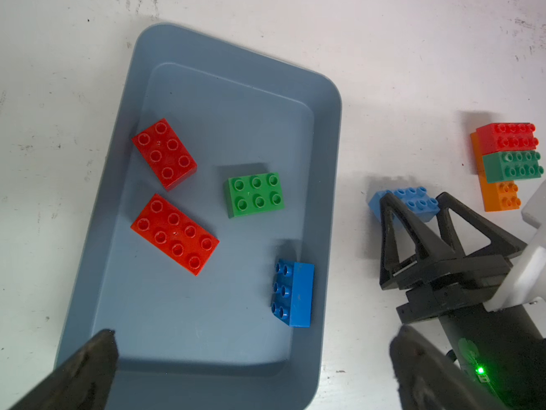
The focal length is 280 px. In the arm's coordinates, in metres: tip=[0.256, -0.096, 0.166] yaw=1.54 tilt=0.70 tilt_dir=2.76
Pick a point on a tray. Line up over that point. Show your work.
Tray: pixel (330, 153)
Going straight down, the gripper lands at: (207, 278)
Gap right in the image ≈ 0.114 m
Gap up in the image ≈ 0.108 m
Image right, in the arm's axes = (cos(yaw), sin(yaw)) = (cos(1.54), sin(1.54)) = (0.031, 1.000)
Image up, in the arm's axes = (-sin(yaw), cos(yaw)) = (-1.000, 0.031)
Move = gap right * image right + gap up * image up = 0.114 * (0.031, 1.000) + 0.108 * (-1.000, 0.031) = (-0.104, 0.117) m
Goal = tip + move = (0.256, -0.096) + (-0.104, 0.117) = (0.152, 0.021) m
Length of the move = sqrt((-0.104)^2 + 0.117^2) = 0.157 m
Already lined up (within 0.02 m)? 0.157 >= 0.02, so no
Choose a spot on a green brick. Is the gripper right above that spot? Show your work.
Green brick: pixel (254, 194)
Going straight down, the gripper lands at: (207, 278)
Gap right in the image ≈ 0.038 m
Gap up in the image ≈ 0.068 m
Image right, in the arm's axes = (cos(yaw), sin(yaw)) = (cos(1.54), sin(1.54)) = (0.031, 1.000)
Image up, in the arm's axes = (-sin(yaw), cos(yaw)) = (-1.000, 0.031)
Move = gap right * image right + gap up * image up = 0.038 * (0.031, 1.000) + 0.068 * (-1.000, 0.031) = (-0.067, 0.040) m
Goal = tip + move = (0.256, -0.096) + (-0.067, 0.040) = (0.189, -0.056) m
Length of the move = sqrt((-0.067)^2 + 0.040^2) = 0.078 m
Lined up (within 0.02 m)? 0.078 >= 0.02, so no
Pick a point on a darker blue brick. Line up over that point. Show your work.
Darker blue brick: pixel (293, 299)
Going straight down, the gripper lands at: (207, 278)
Gap right in the image ≈ 0.067 m
Gap up in the image ≈ -0.015 m
Image right, in the arm's axes = (cos(yaw), sin(yaw)) = (cos(1.54), sin(1.54)) = (0.031, 1.000)
Image up, in the arm's axes = (-sin(yaw), cos(yaw)) = (-1.000, 0.031)
Move = gap right * image right + gap up * image up = 0.067 * (0.031, 1.000) + (-0.015) * (-1.000, 0.031) = (0.017, 0.067) m
Goal = tip + move = (0.256, -0.096) + (0.017, 0.067) = (0.273, -0.029) m
Length of the move = sqrt(0.017^2 + 0.067^2) = 0.069 m
Already lined up (within 0.02 m)? 0.069 >= 0.02, so no
